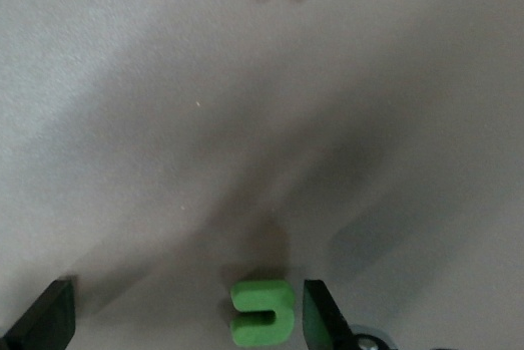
the green letter camera range: 15.5 centimetres
object width the green letter: 2.3 centimetres
